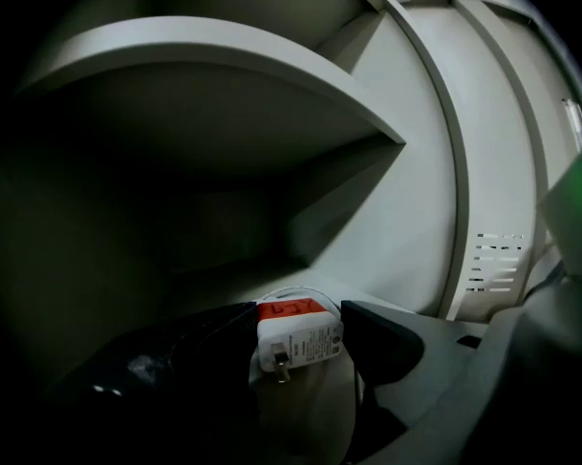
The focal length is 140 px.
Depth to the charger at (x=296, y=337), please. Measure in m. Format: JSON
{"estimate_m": 0.071}
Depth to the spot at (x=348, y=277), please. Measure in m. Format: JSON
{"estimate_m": 0.214}
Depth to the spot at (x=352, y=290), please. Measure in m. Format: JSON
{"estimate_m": 0.202}
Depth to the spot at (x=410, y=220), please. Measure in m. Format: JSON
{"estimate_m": 0.128}
